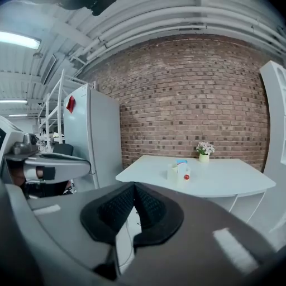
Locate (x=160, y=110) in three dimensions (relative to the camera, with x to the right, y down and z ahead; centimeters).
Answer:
(20.6, -37.9, 96.1)

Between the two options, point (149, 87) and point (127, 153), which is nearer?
point (149, 87)

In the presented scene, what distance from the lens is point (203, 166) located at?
67.0cm

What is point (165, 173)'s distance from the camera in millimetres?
607

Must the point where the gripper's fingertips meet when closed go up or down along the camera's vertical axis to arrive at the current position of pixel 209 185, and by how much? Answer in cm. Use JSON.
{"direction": "down", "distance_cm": 20.6}

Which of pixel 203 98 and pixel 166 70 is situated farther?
pixel 166 70

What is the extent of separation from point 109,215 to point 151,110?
3.449 feet

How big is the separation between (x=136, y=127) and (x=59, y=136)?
101.9 cm

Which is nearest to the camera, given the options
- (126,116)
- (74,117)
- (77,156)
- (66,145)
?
(66,145)

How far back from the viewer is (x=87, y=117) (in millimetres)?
606

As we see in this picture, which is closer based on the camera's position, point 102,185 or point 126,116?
point 102,185

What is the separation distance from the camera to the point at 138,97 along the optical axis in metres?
1.018

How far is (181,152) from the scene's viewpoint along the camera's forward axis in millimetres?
951

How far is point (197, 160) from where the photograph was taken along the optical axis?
81.3 centimetres

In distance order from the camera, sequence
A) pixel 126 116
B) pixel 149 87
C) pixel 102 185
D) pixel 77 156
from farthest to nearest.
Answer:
pixel 126 116 > pixel 149 87 > pixel 102 185 > pixel 77 156

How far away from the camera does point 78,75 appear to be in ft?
4.367

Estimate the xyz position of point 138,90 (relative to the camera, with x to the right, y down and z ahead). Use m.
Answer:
(-0.045, -0.693, 0.997)

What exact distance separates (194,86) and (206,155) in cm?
74.9

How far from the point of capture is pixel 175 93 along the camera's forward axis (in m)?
0.863

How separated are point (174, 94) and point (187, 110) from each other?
240mm

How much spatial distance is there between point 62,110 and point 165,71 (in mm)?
1632

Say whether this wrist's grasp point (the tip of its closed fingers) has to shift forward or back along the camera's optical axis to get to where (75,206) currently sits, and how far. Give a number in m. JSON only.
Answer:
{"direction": "back", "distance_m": 0.067}

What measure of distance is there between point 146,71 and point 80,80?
1057mm

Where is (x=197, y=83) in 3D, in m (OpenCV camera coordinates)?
(0.631, -0.657, 0.758)

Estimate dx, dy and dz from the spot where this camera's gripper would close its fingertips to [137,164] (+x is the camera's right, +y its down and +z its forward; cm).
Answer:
(-3.3, 15.5, 70.6)

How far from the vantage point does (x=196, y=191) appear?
391 millimetres

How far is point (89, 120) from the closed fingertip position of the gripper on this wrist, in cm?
72.4
